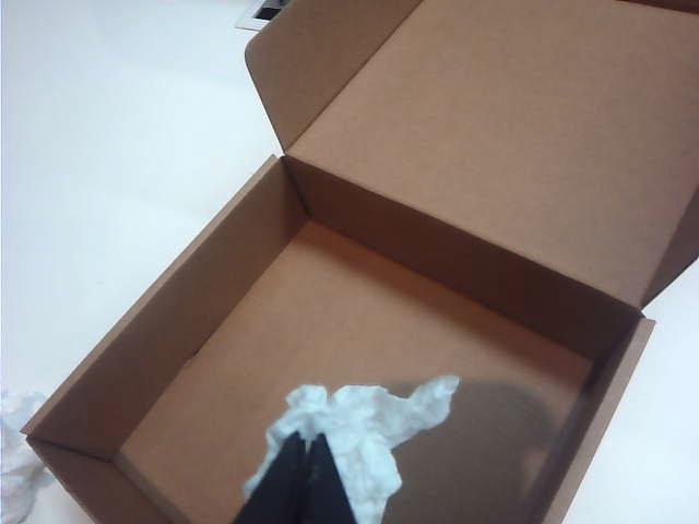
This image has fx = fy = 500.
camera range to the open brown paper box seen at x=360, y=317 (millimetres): 283
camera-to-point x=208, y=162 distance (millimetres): 373
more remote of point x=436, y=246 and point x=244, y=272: point x=244, y=272
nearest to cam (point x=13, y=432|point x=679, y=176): point x=679, y=176
